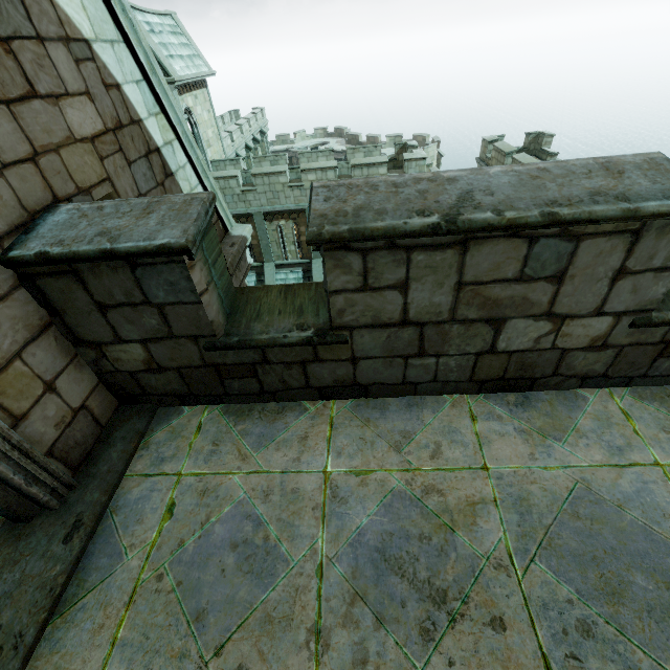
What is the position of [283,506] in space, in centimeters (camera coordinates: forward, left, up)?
(241, 37, -123)

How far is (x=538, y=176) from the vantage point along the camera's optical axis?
221cm

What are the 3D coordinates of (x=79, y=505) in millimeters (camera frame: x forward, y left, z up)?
(2496, 1907, -1268)

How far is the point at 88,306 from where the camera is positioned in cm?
245

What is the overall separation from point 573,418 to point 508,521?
3.66ft

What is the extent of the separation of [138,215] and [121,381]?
1498mm

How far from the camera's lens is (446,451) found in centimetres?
262

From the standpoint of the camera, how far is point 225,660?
182 cm

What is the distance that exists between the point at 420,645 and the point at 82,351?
3099 millimetres

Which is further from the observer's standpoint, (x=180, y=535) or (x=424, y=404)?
(x=424, y=404)

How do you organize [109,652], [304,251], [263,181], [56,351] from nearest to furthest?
1. [109,652]
2. [56,351]
3. [263,181]
4. [304,251]

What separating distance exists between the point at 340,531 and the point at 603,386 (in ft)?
8.35

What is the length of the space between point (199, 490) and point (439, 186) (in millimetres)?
2797

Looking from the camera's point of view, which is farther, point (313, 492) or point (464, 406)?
point (464, 406)

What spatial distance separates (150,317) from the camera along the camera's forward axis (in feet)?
8.22

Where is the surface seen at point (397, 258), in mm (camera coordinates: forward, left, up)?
(2154, -401, 495)

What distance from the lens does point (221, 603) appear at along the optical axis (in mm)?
2012

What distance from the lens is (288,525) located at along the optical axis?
7.59 ft

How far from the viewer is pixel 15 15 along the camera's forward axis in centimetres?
239

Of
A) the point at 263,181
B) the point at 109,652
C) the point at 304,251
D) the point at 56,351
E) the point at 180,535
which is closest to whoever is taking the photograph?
the point at 109,652

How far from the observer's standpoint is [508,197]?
2.08 meters

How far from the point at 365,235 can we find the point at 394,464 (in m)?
1.72
